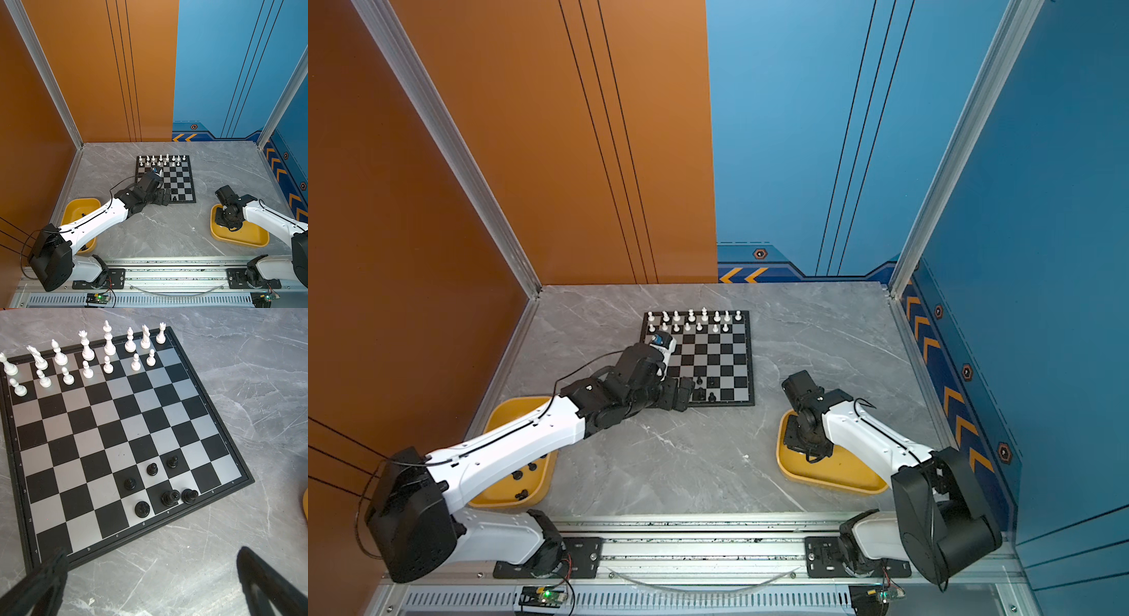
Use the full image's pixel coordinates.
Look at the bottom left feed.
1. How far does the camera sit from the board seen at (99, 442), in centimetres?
25.3 cm
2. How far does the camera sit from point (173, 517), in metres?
0.231 m
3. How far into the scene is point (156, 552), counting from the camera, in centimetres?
23.7 cm
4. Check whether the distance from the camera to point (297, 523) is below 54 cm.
Yes
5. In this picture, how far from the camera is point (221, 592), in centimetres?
23.2 cm
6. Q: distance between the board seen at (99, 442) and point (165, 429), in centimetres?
10.1 cm
